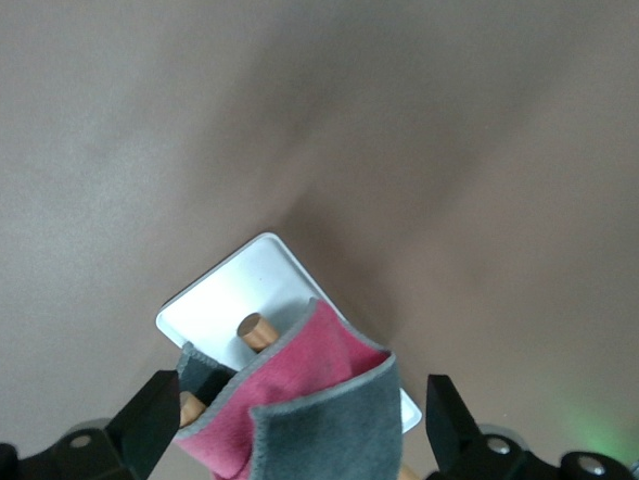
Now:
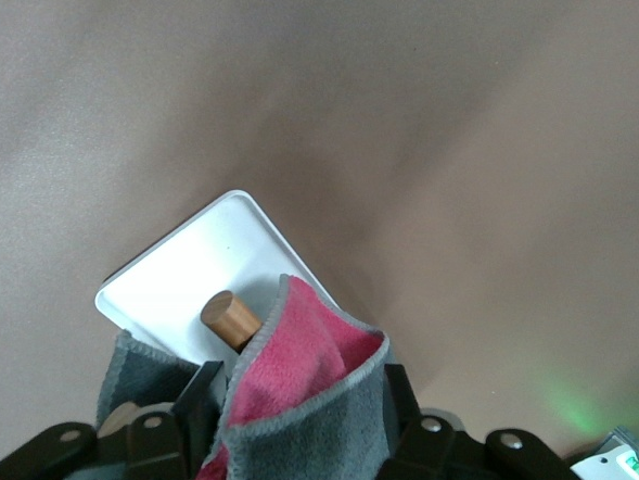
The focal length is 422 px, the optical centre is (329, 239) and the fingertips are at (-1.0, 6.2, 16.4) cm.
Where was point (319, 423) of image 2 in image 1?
[324, 411]
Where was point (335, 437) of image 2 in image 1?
[338, 425]
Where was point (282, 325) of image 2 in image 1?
[300, 335]
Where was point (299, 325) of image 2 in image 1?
[315, 337]
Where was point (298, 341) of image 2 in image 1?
[311, 349]
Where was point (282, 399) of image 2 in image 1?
[293, 388]
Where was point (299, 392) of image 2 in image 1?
[307, 385]
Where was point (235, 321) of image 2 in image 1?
[262, 335]
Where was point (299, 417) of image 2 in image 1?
[307, 404]
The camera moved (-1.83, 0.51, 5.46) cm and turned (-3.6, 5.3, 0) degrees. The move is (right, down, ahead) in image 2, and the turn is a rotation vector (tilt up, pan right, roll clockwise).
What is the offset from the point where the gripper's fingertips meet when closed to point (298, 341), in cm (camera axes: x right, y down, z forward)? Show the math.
Match in image 1: (311, 349)
Lens distortion: small
Without the rotation = (311, 349) rotated by (3.6, -5.3, 0) degrees = (272, 322)
Parallax in x = 272 - 298 = -26 px
Pixels from centre = 272 - 329 = -57 px
Depth = (focal length * move right - pixels from centre * move ahead) / parallax = (422 * (-1.83) - (-57) * 5.46) / (-26) = (-772.26 - (-311.22)) / (-26) = -461.04 / (-26) = 17.7 cm
Right of the camera = (x - centre x) * depth / focal length = (298 - 329) * 17.7 / 422 = -1.3 cm
Down from the camera = (y - centre y) * depth / focal length = (341 - 239) * 17.7 / 422 = 4.3 cm
Offset = (right, down, depth) - fingertips = (-1.3, 4.3, 17.7) - (-1.0, 6.2, 16.4) = (-0.3, -1.9, 1.3) cm
Between the fingers? no
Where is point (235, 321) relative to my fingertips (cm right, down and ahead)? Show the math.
Match in image 1: (262, 335)
Lens distortion: small
Without the rotation = (262, 335) rotated by (3.6, -5.3, 0) degrees = (222, 309)
Parallax in x = 222 - 235 = -13 px
Pixels from centre = 222 - 329 = -107 px
Depth = (focal length * move right - pixels from centre * move ahead) / parallax = (422 * (-1.83) - (-107) * 5.46) / (-13) = (-772.26 - (-584.22)) / (-13) = -188.04 / (-13) = 14.5 cm
Right of the camera = (x - centre x) * depth / focal length = (235 - 329) * 14.5 / 422 = -3.2 cm
Down from the camera = (y - centre y) * depth / focal length = (321 - 239) * 14.5 / 422 = 2.8 cm
Offset = (right, down, depth) - fingertips = (-3.2, 2.8, 14.5) - (-1.0, 6.2, 16.4) = (-2.2, -3.4, -1.9) cm
Between the fingers? no
